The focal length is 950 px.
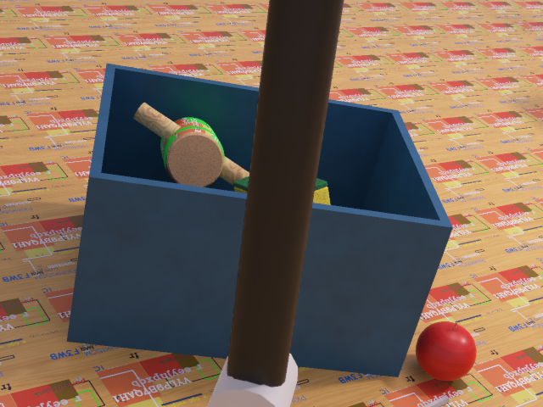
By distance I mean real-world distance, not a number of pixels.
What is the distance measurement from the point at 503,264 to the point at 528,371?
0.258 metres

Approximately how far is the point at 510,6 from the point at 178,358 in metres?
1.959

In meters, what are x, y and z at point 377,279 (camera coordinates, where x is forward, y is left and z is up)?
(1.076, -0.121, -0.086)

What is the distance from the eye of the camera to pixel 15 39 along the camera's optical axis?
70.12 inches

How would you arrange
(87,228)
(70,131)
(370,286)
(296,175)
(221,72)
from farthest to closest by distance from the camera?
(221,72), (70,131), (370,286), (87,228), (296,175)

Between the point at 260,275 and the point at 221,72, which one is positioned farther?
the point at 221,72

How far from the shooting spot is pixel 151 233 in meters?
1.018

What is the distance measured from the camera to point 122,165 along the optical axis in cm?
129.7

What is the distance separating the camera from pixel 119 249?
1025 millimetres

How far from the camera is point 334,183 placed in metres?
1.342

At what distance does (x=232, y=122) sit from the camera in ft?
4.192

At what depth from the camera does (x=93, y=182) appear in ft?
3.213

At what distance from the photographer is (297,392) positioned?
43.05 inches

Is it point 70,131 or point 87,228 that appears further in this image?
point 70,131

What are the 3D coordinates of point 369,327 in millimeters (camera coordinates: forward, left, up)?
(1112, -115, -146)

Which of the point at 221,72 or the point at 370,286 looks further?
the point at 221,72

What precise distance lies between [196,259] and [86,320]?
14.9cm

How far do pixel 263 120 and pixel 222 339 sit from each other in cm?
50.2

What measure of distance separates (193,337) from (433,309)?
1.225 ft

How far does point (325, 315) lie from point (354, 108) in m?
0.323

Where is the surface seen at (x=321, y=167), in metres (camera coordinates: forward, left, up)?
(1.326, -0.071, 0.051)

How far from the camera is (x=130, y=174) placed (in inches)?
51.39

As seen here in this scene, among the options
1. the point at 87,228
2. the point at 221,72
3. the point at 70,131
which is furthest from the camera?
the point at 221,72
